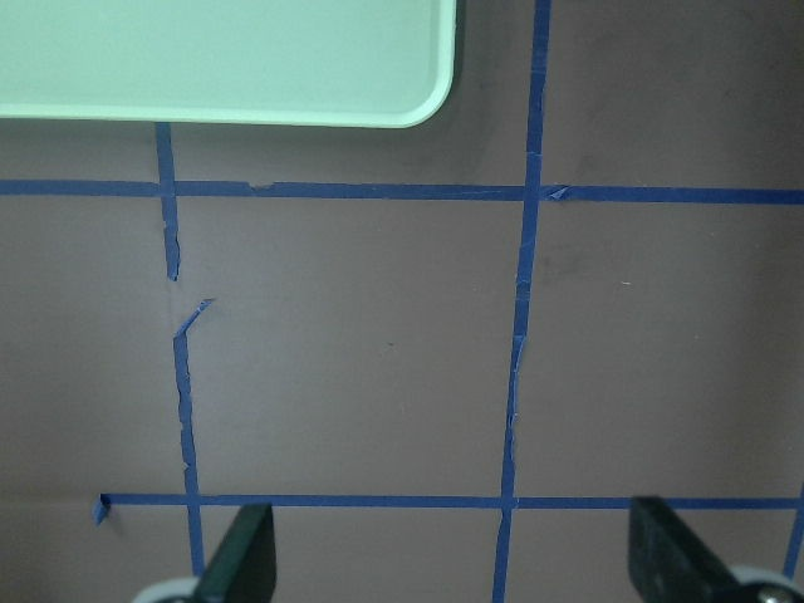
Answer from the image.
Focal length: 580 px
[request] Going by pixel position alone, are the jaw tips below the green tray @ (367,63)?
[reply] Yes.
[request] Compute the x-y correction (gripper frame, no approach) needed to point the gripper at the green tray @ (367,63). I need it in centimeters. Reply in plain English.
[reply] The sideways and vertical offset from the gripper's axis to the green tray @ (367,63) is 3.8 centimeters to the left and 18.7 centimeters up.
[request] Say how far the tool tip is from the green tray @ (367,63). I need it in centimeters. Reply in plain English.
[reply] The gap from the gripper tips to the green tray is around 29.8 centimeters.
